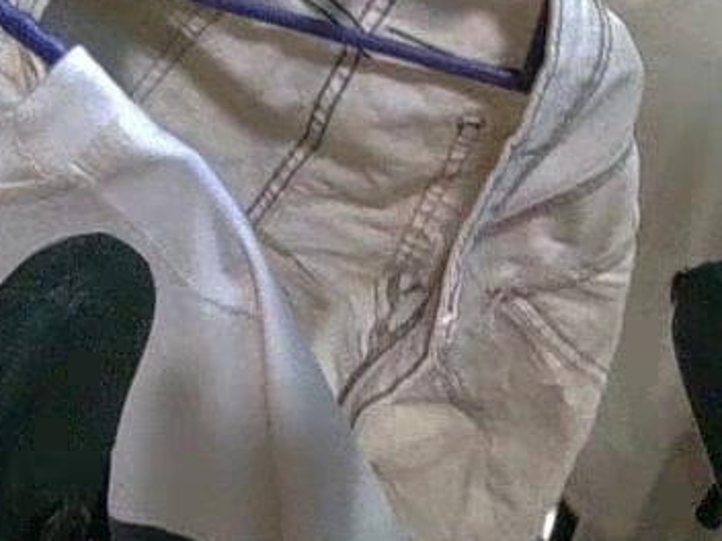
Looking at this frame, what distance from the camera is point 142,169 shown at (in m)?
0.179

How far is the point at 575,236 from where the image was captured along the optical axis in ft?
1.000

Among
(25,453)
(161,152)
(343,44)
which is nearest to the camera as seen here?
(25,453)

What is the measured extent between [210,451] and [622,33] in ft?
0.599

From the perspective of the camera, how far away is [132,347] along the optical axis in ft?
0.317

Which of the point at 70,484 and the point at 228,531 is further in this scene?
the point at 228,531

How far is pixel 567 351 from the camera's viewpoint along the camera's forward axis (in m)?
0.333

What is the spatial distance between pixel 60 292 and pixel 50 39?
0.174 meters

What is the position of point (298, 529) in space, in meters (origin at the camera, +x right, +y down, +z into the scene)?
(-0.016, 0.067, 0.218)

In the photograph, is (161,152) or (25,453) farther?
(161,152)

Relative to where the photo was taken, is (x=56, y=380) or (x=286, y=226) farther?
(x=286, y=226)

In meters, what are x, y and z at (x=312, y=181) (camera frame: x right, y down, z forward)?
(-0.019, -0.034, 0.318)

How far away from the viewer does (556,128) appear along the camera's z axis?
26.7 centimetres

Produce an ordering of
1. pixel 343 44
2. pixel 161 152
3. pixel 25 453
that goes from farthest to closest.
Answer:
pixel 343 44 → pixel 161 152 → pixel 25 453

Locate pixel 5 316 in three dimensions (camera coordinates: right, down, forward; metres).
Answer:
(-0.033, 0.004, 0.076)

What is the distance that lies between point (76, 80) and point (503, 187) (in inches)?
5.87

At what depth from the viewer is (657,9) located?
393mm

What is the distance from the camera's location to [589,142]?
27.8cm

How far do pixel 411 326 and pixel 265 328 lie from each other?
140mm

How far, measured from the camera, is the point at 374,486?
218 mm

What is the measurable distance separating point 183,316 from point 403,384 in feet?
0.506

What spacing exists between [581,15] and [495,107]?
0.049 m

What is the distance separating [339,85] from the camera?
29.7 centimetres
